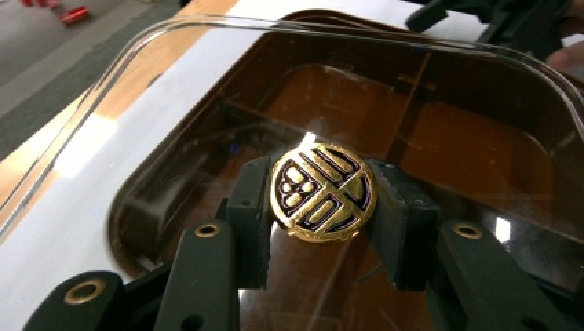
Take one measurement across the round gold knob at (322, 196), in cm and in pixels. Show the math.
True span ≈ 3.1 cm
Endpoints: (322, 144), (322, 242)
Apparent span = 242 - 144 = 98 px
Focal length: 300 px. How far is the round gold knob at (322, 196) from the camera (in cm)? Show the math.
Distance from the camera = focal length × true span / apparent span = 300 × 3.1 / 98 = 9.5 cm
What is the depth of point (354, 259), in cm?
20.4
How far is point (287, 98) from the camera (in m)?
0.28
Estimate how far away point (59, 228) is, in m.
0.23
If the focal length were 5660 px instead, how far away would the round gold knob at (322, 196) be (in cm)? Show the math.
Distance from the camera = focal length × true span / apparent span = 5660 × 3.1 / 98 = 179.0 cm
